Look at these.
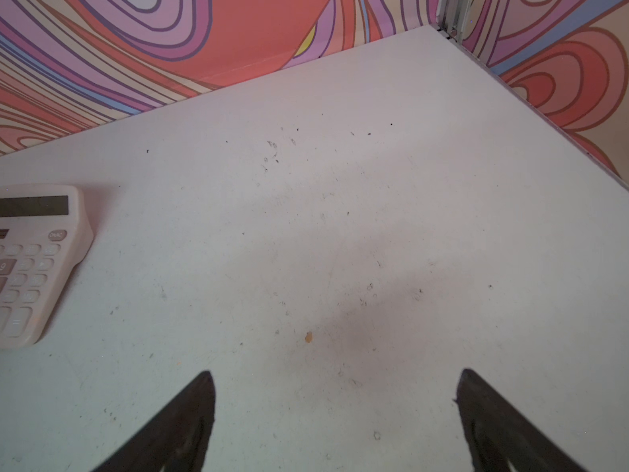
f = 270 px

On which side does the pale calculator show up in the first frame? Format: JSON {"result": "left"}
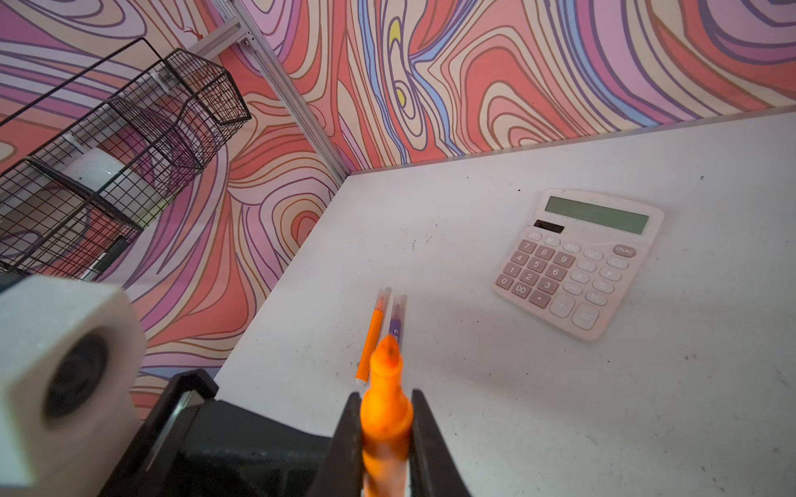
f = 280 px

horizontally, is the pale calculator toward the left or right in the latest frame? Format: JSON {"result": "right"}
